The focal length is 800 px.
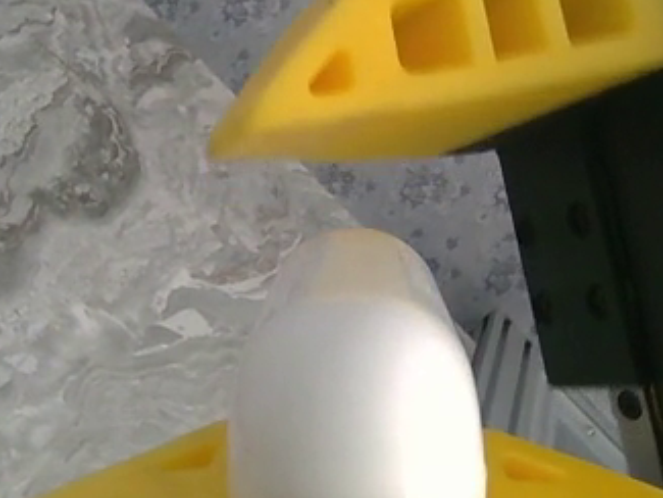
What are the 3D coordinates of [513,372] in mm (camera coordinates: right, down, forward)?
(163, 109, 729)

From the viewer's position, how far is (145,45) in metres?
0.63

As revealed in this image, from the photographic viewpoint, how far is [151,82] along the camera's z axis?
60.7 centimetres

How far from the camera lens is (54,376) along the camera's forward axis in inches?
16.25

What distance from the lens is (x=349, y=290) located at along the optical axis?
7.0 cm

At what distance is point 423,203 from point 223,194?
229 millimetres

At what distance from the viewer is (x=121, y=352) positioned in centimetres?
45.1

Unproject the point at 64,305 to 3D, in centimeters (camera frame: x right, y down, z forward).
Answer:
(-14.5, 3.0, 44.1)

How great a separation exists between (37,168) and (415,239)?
1.272 feet

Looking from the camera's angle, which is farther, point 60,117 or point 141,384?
point 60,117

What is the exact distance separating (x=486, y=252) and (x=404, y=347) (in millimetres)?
700

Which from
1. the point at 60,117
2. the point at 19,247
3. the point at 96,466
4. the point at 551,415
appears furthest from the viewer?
the point at 551,415

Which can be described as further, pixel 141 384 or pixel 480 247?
pixel 480 247

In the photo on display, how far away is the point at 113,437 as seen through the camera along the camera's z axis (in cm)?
41.7

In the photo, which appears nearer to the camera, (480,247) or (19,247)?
(19,247)

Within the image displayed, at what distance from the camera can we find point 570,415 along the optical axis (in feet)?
2.49

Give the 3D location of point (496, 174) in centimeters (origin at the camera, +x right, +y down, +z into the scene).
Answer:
(14.9, -6.8, 71.6)

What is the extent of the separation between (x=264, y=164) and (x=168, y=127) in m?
0.09

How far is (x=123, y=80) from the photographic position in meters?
0.58

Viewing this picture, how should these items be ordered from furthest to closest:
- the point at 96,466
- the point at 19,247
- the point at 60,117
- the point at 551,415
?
the point at 551,415 → the point at 60,117 → the point at 19,247 → the point at 96,466

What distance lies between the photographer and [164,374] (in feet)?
1.52

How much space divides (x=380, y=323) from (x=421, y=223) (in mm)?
696

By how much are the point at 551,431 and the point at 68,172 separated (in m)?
0.47
